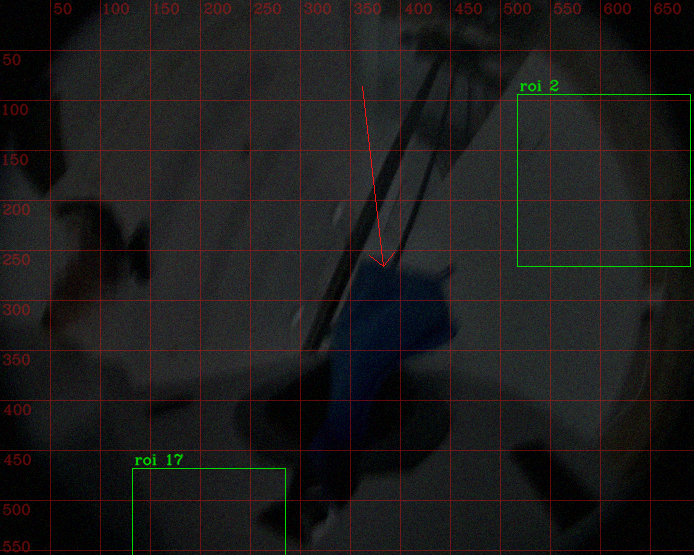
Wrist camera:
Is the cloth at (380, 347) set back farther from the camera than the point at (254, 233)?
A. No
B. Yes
A.
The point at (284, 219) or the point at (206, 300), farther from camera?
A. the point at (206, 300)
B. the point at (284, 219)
B.
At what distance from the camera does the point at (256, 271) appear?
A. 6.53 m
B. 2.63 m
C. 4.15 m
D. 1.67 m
C.
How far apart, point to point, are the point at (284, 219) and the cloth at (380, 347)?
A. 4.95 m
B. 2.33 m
A.
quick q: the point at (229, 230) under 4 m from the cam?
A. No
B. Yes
B.
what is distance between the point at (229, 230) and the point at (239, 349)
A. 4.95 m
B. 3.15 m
B.
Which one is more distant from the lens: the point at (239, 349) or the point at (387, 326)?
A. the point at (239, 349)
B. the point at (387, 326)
A.
